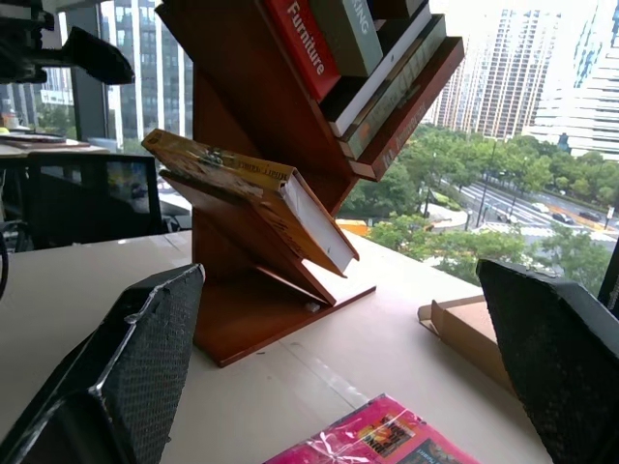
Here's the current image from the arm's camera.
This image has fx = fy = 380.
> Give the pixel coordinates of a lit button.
no lit button in view
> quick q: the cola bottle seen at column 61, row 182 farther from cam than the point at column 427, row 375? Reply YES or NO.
not in this picture
